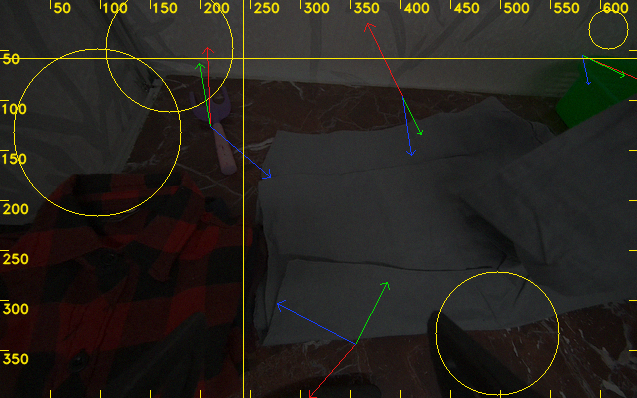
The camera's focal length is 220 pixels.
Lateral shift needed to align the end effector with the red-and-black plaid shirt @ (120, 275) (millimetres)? Roughly 199 mm left.
